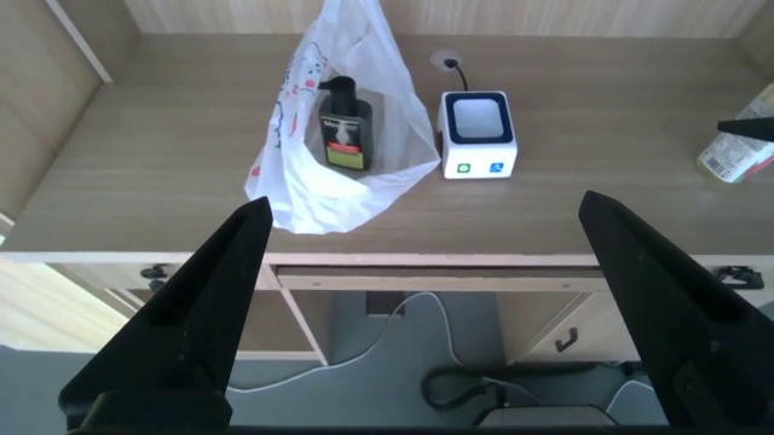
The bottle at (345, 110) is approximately sixty-three millimetres in width.
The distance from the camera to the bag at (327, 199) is four hundred forty-five millimetres.
